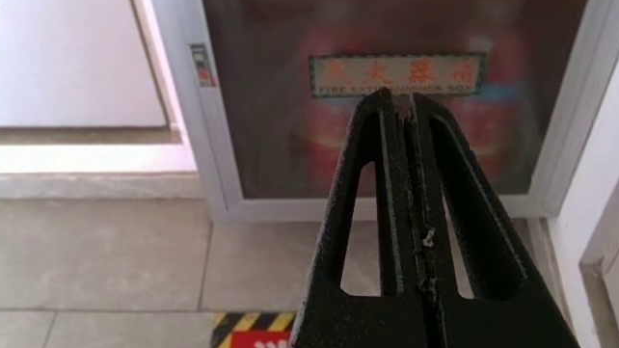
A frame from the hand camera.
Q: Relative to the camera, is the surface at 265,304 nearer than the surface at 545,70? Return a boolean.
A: false
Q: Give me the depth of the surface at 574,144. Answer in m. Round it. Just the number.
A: 1.1
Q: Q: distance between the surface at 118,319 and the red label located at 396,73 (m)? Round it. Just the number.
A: 0.8
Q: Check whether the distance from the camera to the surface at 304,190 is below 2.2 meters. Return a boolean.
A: true
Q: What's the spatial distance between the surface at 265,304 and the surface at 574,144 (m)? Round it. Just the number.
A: 0.7
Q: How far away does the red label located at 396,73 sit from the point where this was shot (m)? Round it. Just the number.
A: 1.0
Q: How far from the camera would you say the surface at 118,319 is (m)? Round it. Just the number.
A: 1.4
